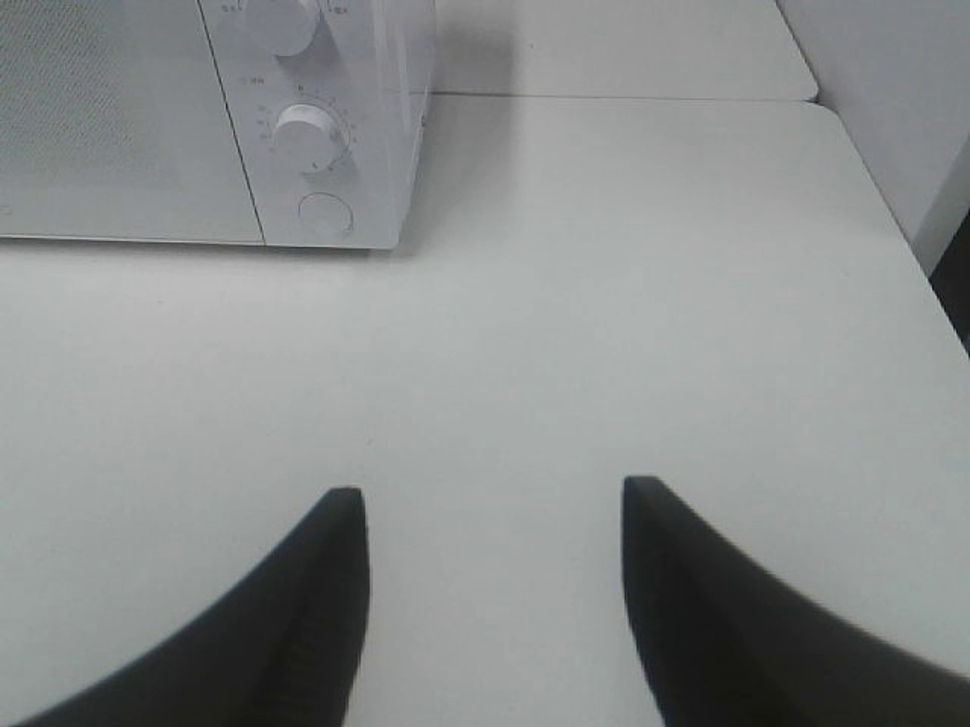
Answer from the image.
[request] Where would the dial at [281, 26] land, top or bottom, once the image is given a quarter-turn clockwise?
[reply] top
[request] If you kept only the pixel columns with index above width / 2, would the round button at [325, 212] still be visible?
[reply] no
